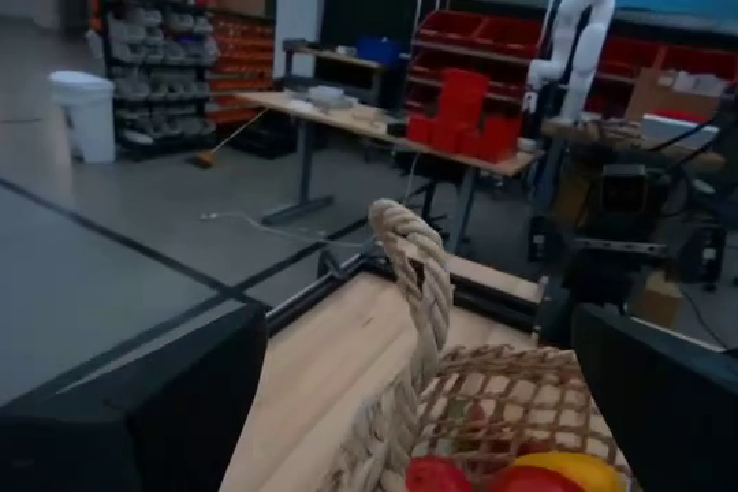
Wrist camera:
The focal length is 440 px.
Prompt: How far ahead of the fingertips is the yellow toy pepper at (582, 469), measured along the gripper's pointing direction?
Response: 148 mm

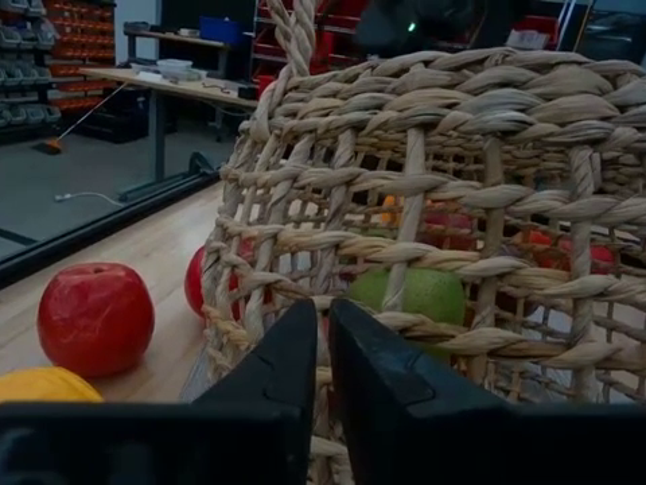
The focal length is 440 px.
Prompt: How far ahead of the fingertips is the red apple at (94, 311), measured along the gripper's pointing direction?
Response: 155 mm

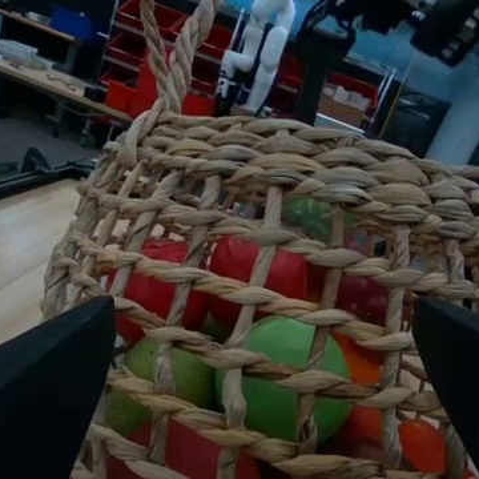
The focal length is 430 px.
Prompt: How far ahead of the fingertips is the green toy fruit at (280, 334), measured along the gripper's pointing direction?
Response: 41 mm

